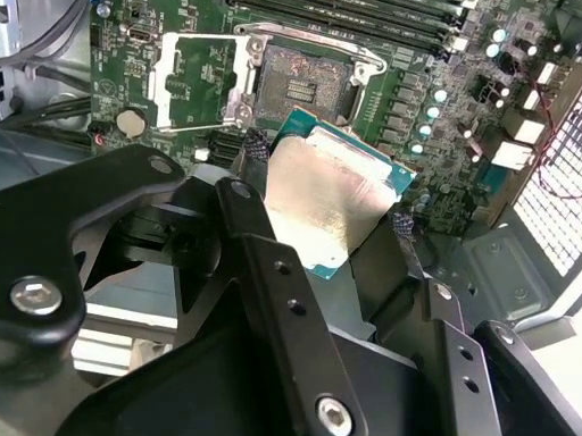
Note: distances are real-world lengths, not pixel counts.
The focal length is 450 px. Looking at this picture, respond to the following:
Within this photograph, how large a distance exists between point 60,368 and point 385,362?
5.6 cm

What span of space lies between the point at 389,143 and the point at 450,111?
47 millimetres

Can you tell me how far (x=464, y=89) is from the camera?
31.0 cm

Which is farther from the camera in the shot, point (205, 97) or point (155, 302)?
point (205, 97)

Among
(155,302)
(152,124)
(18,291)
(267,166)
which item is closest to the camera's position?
(18,291)

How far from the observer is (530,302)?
25.8 centimetres

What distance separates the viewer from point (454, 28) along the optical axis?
0.926 feet

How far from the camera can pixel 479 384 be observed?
0.085m

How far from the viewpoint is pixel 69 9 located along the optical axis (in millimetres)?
248

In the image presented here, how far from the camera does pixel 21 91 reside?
0.332 metres

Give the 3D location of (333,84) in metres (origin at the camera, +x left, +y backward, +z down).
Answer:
(-0.029, -0.307, -0.090)

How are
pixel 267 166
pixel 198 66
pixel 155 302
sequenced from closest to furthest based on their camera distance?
pixel 267 166 < pixel 155 302 < pixel 198 66

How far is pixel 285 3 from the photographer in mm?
280

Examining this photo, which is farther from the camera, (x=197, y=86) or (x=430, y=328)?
(x=197, y=86)

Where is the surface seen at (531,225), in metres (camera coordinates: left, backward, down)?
(-0.158, -0.296, 0.005)

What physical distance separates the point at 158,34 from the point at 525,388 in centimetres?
28.5

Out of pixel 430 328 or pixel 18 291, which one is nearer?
pixel 18 291

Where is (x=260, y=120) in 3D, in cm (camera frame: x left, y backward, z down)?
(2.2, -32.3, -6.9)

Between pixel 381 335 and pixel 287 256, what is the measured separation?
47 millimetres

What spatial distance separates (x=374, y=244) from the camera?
14.8 centimetres

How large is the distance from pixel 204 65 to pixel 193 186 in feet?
0.708

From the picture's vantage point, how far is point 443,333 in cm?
9.7

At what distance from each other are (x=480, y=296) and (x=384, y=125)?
0.134 metres
